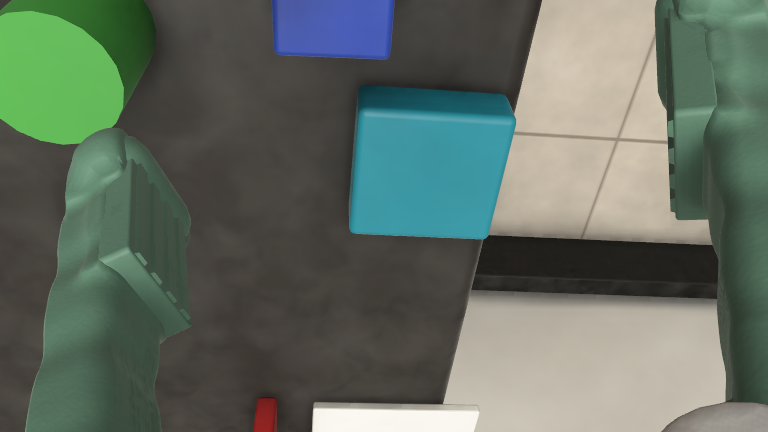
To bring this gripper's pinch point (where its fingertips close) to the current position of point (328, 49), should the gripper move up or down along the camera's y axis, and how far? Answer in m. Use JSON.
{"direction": "up", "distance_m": 0.049}

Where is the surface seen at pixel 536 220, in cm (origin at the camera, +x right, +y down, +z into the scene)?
(32.3, 1.0, 138.8)

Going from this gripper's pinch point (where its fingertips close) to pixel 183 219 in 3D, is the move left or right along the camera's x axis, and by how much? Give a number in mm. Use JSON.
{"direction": "left", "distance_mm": 46}

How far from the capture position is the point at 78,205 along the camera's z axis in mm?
125

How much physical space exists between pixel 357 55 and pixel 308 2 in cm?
3.0

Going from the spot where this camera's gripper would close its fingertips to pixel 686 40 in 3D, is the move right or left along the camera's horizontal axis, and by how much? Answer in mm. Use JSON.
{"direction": "right", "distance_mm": 45}

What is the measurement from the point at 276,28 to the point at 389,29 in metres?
0.047

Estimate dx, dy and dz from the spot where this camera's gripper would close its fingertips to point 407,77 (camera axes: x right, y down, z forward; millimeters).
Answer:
(10, -50, 207)

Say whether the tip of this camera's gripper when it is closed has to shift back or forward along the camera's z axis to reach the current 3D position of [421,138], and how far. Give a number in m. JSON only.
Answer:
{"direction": "forward", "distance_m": 0.196}

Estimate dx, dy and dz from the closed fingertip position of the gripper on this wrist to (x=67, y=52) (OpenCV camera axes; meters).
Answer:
(-0.129, -0.044, 0.128)

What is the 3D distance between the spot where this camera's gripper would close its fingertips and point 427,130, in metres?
0.195

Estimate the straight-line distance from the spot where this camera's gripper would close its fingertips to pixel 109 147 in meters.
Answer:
0.056

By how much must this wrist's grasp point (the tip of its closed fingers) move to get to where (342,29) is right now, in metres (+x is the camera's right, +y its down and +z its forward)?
(-0.019, -0.056, 0.138)

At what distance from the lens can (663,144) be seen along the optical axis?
1.285 meters

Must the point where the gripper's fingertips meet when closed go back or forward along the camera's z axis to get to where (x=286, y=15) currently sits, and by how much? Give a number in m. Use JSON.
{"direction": "forward", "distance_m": 0.133}

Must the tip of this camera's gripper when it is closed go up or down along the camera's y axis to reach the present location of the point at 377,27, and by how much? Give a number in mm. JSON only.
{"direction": "up", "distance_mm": 57}

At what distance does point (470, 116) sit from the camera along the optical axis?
32.5 cm

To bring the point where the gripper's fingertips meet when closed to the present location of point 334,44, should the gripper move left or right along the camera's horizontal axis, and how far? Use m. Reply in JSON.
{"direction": "left", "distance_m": 0.023}

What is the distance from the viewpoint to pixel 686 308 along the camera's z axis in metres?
1.353

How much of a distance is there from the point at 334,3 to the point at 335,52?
0.021m
